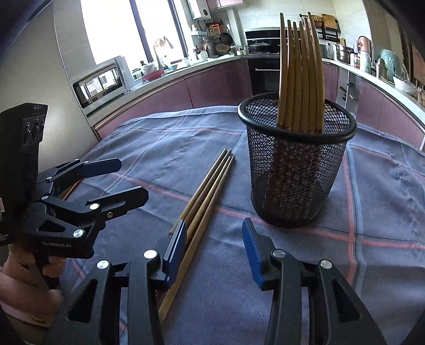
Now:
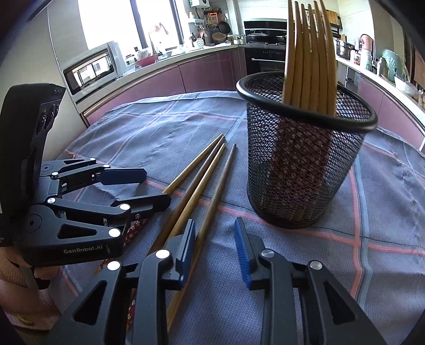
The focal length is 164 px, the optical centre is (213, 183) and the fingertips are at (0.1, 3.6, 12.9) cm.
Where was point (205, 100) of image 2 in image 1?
[212, 115]
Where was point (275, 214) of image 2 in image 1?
[274, 215]
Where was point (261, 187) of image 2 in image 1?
[262, 193]
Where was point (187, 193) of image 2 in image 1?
[199, 200]
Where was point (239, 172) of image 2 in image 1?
[244, 180]
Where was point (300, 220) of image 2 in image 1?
[297, 220]
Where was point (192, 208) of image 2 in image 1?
[203, 213]
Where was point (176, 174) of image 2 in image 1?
[189, 185]
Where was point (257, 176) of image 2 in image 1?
[258, 184]
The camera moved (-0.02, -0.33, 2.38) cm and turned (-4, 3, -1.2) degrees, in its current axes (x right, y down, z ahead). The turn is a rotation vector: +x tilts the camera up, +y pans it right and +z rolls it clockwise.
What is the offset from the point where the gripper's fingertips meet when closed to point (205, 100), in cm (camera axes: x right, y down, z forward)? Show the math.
In image 1: (212, 115)
Lens distortion: small
Without the rotation = (212, 115) rotated by (4, -3, 1.2) degrees = (205, 101)
Disparity in y = 101 - 100 = 1 px, too small to triangulate
Depth by eye ≈ 28.9 cm
Right of the camera ≈ -1.6 cm
Down from the camera ≈ -16.3 cm
From the fingertips = (right, down, depth) - fingertips = (-1.6, -16.3, 28.9) - (0.1, 3.6, 12.9) = (-1.7, -19.9, 16.0) cm
Would closing now pinch that exact spot? no
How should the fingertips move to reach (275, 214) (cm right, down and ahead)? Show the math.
In image 1: (274, 215)
Lens distortion: too large to triangulate
Depth by eye ≈ 11.5 cm
Right of the camera ≈ 4.6 cm
Down from the camera ≈ 2.3 cm
From the fingertips = (right, down, depth) - fingertips = (4.6, 2.3, 11.5) - (0.1, 3.6, 12.9) = (4.5, -1.3, -1.4) cm
Would closing now pinch that exact spot? maybe
